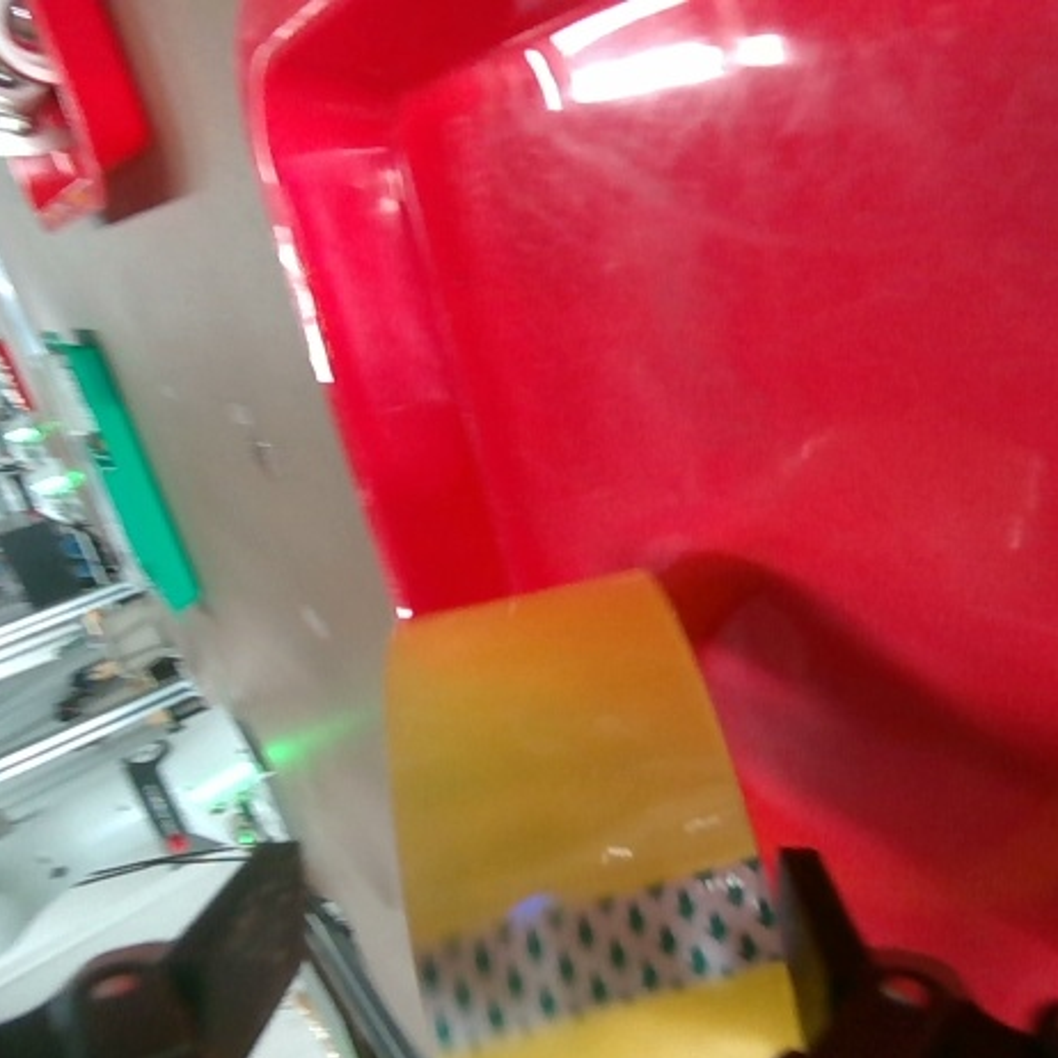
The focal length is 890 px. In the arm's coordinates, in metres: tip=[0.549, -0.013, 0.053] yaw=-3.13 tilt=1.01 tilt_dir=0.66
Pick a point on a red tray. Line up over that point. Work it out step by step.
Red tray: pixel (903, 326)
Going straight down, the gripper lands at: (757, 730)
Offset right in the image ≈ 0.015 m
Offset up in the image ≈ 0.097 m
Image right, in the arm's axes = (cos(yaw), sin(yaw)) = (cos(-3.13), sin(-3.13)) = (-1.000, -0.012)
Image up, in the arm's axes = (-sin(yaw), cos(yaw)) = (0.012, -1.000)
Move = offset right × image right + offset up × image up = 0.015 × (-1.000, -0.012) + 0.097 × (0.012, -1.000) = (-0.014, -0.097) m
Goal = tip + move = (0.549, -0.013) + (-0.014, -0.097) = (0.535, -0.110) m
Distance to move = √((-0.014)² + (-0.097)²) = 0.098 m
Lined up before the move (within 0.02 m)? 0.098 ≥ 0.02, so no
